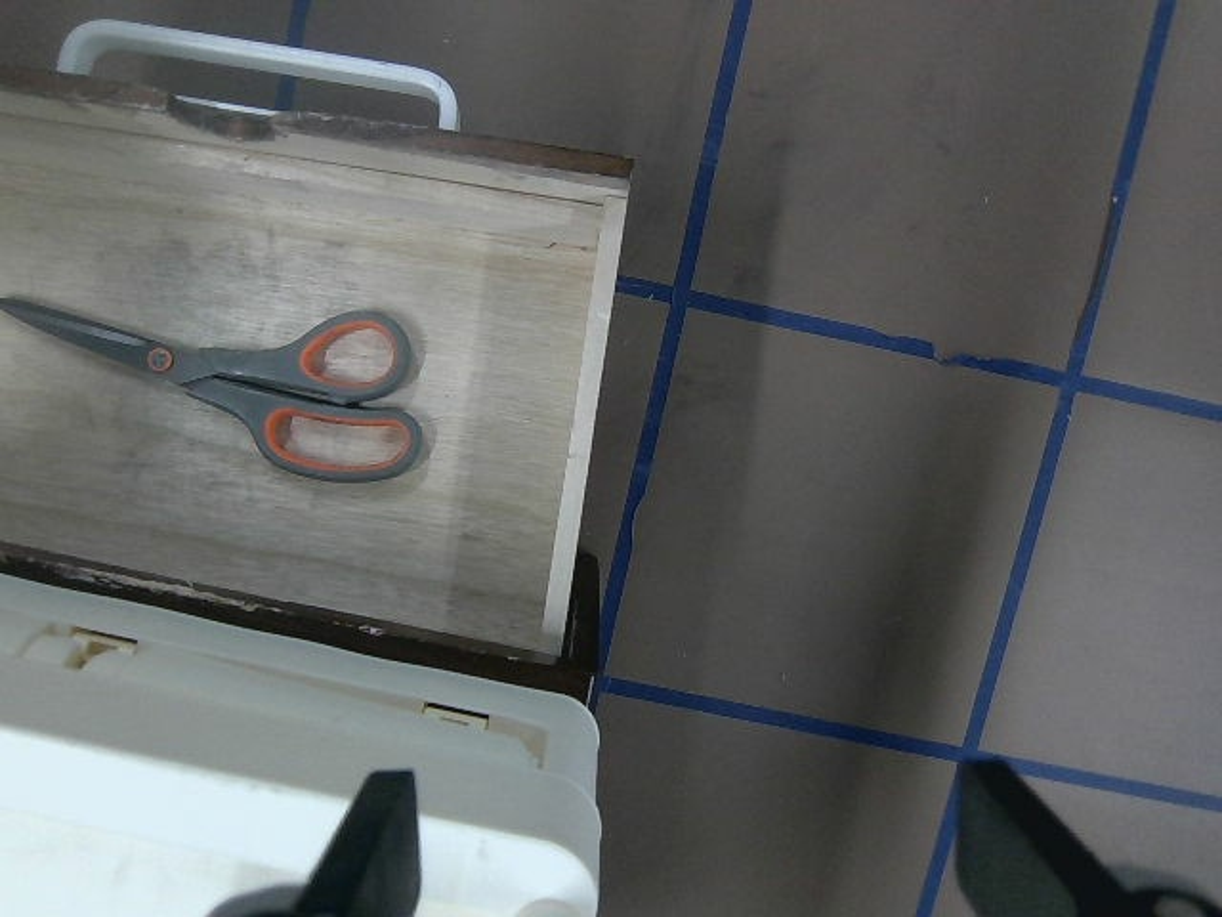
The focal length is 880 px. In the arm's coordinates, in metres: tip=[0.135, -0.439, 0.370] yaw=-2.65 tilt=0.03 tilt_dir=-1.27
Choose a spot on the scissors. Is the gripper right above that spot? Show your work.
Scissors: at (291, 396)
Where the gripper would land: (634, 517)
Offset right in the image: about -0.159 m
Offset up in the image: about 0.074 m
Image right, in the arm's axes = (cos(yaw), sin(yaw)) = (cos(-2.65), sin(-2.65)) = (-0.882, -0.472)
Image up, in the arm's axes = (-sin(yaw), cos(yaw)) = (0.472, -0.882)
Move = offset right * image right + offset up * image up = -0.159 * (-0.882, -0.472) + 0.074 * (0.472, -0.882) = (0.175, 0.010) m
Target = tip + move = (0.135, -0.439) + (0.175, 0.010) = (0.310, -0.429) m
Length of the move = sqrt(0.175^2 + 0.010^2) = 0.175 m
Lined up (within 0.02 m)? 0.175 >= 0.02, so no
